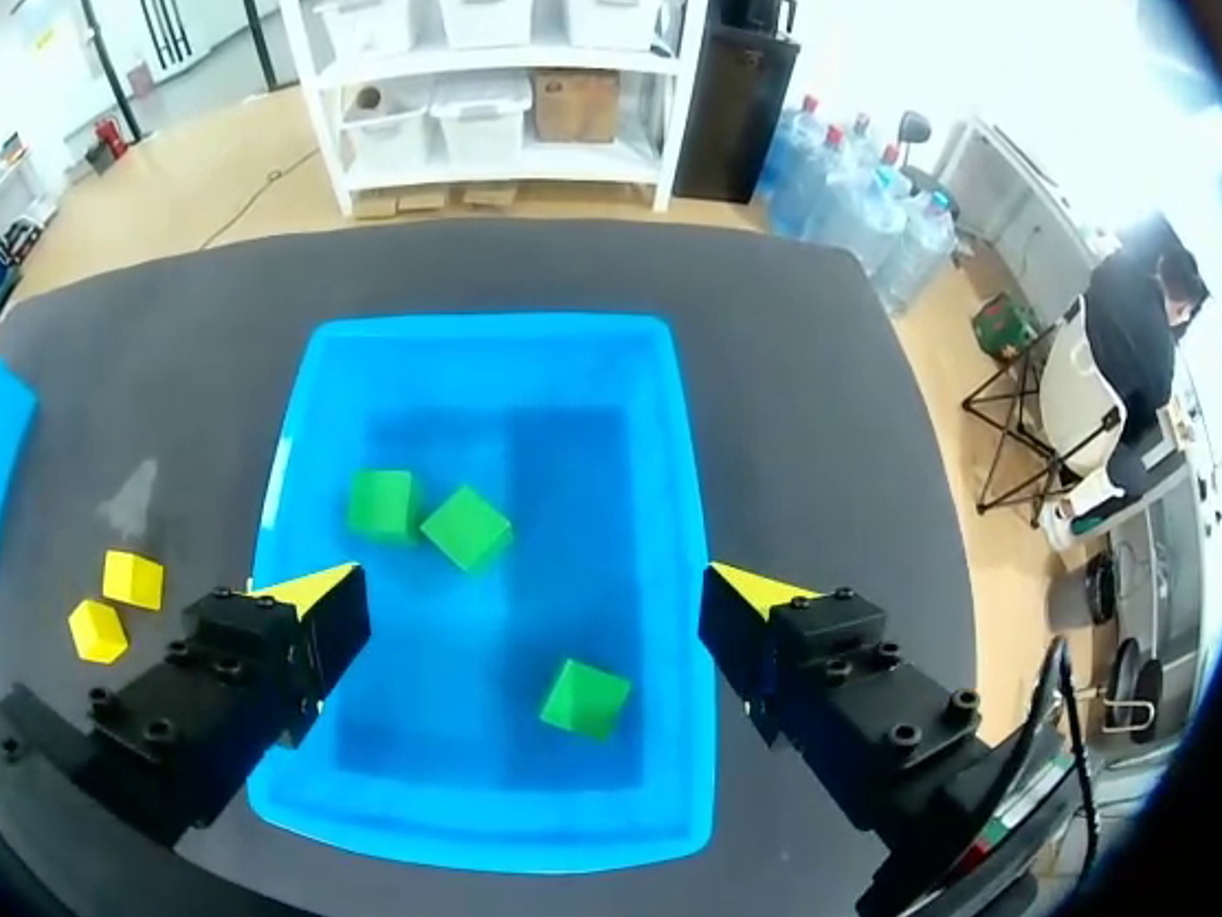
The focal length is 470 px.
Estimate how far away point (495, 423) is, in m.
0.255
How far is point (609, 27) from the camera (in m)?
0.928
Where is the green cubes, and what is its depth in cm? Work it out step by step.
Location: (467, 528)
Endpoints: (443, 556), (493, 506)
Size in the image = √((493 − 443)² + (556 − 506)²) = 71 px
True size ≈ 3.1 cm
Distance from the camera = focal length × true size / size in the image = 470 × 3.1 / 71 = 20.5 cm
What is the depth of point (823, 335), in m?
0.300
